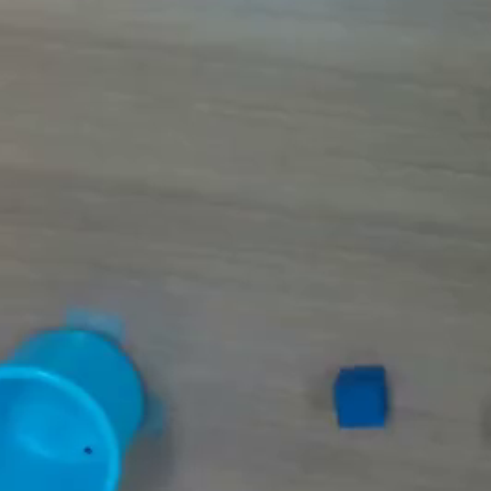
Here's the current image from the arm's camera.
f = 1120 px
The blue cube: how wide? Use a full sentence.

The physical width of the blue cube comes out to 29 mm.

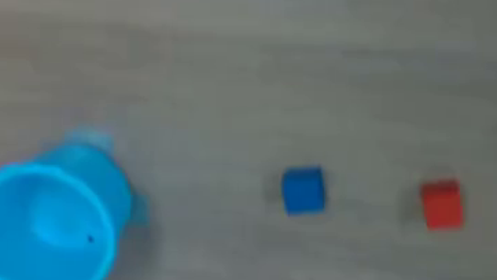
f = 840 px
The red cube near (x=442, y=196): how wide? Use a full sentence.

The physical width of the red cube near (x=442, y=196) comes out to 26 mm.

